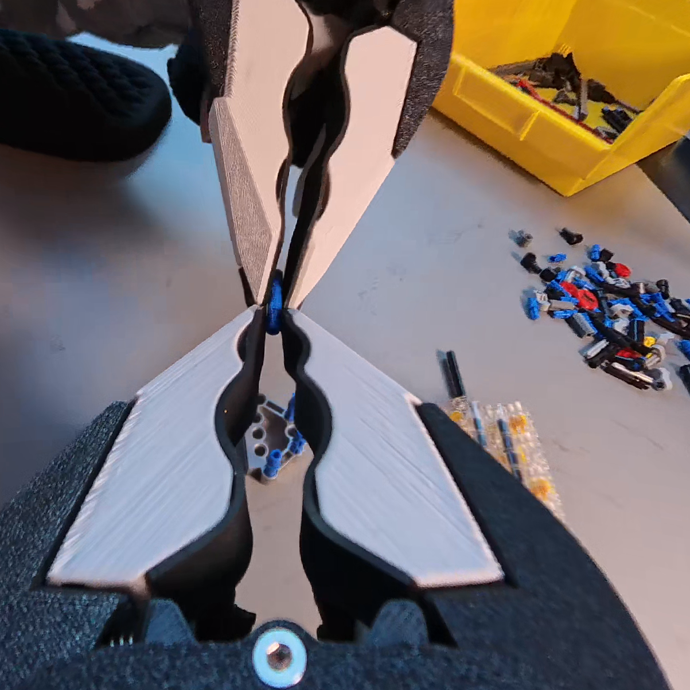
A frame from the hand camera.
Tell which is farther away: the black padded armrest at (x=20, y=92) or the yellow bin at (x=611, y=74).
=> the yellow bin
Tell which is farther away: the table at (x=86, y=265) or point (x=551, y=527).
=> the table at (x=86, y=265)
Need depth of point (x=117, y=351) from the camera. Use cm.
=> 21.2 cm
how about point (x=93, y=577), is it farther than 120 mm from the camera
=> no
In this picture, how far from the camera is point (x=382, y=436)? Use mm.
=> 90 mm
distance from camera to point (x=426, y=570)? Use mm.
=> 66 mm
